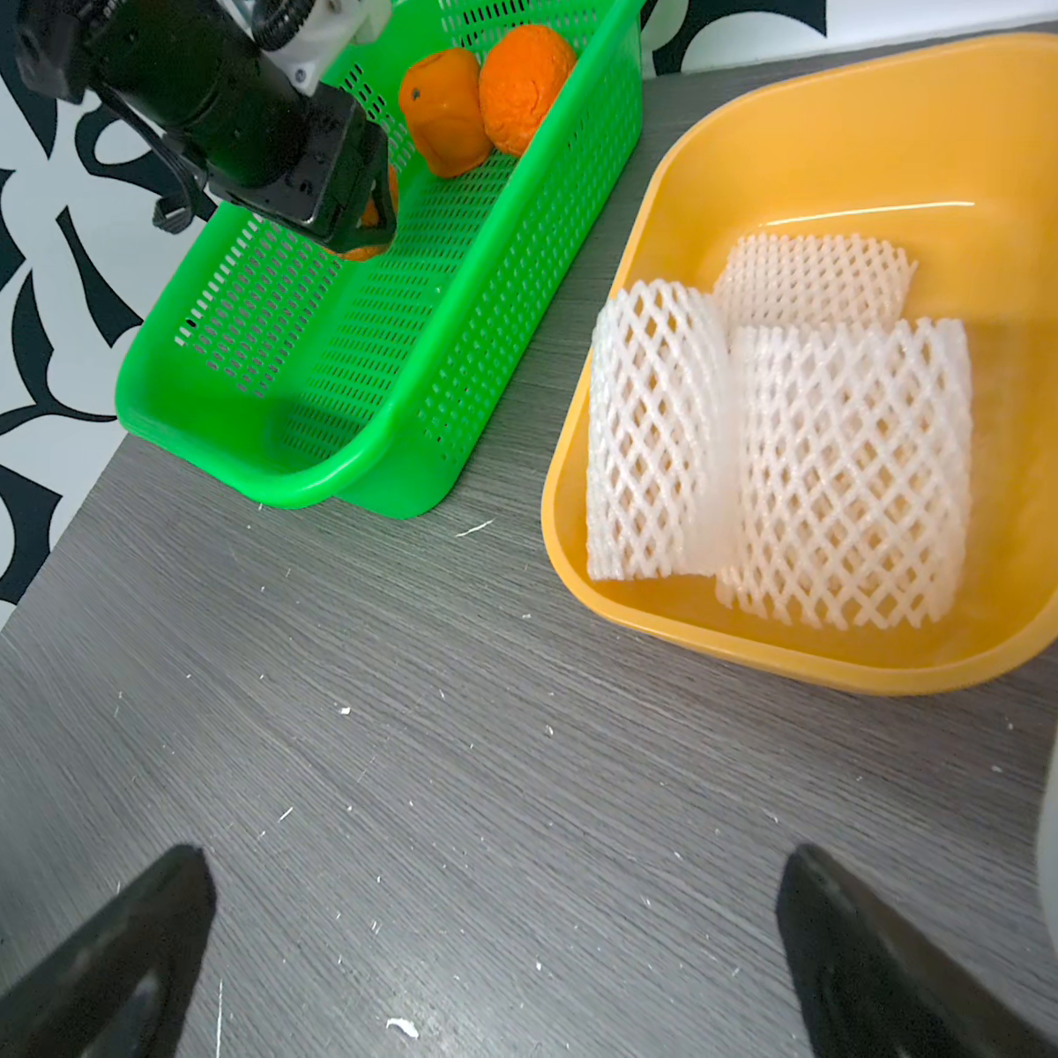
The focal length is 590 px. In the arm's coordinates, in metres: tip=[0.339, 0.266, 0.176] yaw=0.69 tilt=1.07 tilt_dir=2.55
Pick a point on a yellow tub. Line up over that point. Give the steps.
Yellow tub: pixel (1015, 137)
Going straight down, the gripper lands at: (705, 896)
Offset right in the image ≈ 0.170 m
Offset up in the image ≈ 0.247 m
Image right, in the arm's axes = (cos(yaw), sin(yaw)) = (cos(0.69), sin(0.69)) = (0.771, 0.637)
Image up, in the arm's axes = (-sin(yaw), cos(yaw)) = (-0.637, 0.771)
Move = offset right · image right + offset up · image up = 0.170 · (0.771, 0.637) + 0.247 · (-0.637, 0.771) = (-0.026, 0.299) m
Target = tip + move = (0.339, 0.266) + (-0.026, 0.299) = (0.313, 0.565) m
Length of the move = √((-0.026)² + 0.299²) = 0.300 m
Lined up already (within 0.02 m)? 0.300 ≥ 0.02, so no
